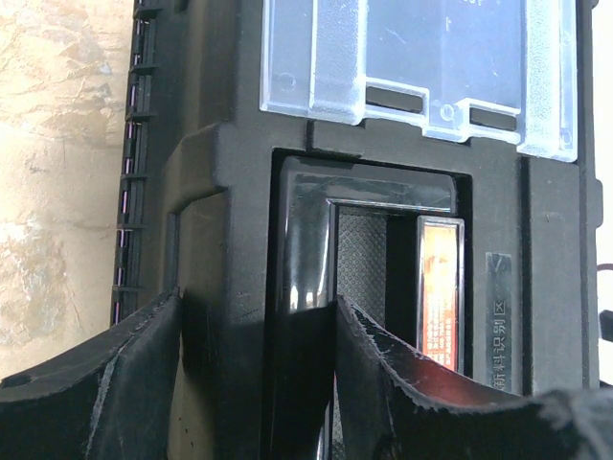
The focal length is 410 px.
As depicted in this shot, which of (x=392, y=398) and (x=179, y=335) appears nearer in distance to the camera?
(x=392, y=398)

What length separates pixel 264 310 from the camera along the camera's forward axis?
12.7 centimetres

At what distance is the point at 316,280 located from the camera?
0.135 meters

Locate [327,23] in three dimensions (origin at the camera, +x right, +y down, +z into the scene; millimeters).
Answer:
(6, -72, 145)

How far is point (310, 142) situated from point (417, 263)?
58 mm

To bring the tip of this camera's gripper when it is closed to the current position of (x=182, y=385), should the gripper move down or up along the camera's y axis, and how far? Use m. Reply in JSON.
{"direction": "down", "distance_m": 0.028}

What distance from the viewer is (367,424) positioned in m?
0.091

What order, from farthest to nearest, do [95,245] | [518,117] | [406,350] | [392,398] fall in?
[95,245] > [518,117] > [406,350] > [392,398]

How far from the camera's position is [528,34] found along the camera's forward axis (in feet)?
0.588

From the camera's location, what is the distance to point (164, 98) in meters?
0.175

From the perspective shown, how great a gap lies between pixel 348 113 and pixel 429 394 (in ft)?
0.336

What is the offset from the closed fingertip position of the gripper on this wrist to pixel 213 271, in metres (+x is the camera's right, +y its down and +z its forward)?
(-0.009, -0.011, -0.020)

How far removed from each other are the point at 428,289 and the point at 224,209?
78mm

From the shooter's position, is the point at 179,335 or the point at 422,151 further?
the point at 422,151

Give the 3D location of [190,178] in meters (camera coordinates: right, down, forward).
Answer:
(-0.040, -0.017, 0.137)

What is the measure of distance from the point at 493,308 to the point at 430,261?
33 mm

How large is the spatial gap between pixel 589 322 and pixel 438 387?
5.54 inches

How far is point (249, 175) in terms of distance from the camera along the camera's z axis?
0.130 metres

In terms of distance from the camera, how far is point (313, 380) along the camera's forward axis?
0.132 meters

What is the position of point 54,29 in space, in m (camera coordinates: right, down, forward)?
(-0.170, -0.135, 0.265)

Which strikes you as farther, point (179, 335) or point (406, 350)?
point (179, 335)

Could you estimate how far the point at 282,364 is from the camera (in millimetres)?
128

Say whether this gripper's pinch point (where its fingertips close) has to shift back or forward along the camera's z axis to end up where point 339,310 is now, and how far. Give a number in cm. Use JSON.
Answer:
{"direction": "back", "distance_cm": 1.9}

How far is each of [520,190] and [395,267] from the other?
0.064m

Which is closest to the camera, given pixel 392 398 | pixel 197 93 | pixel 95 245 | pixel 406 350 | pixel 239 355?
pixel 392 398

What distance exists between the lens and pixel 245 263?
12.6cm

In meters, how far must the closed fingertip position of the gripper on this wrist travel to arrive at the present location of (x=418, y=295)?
0.060
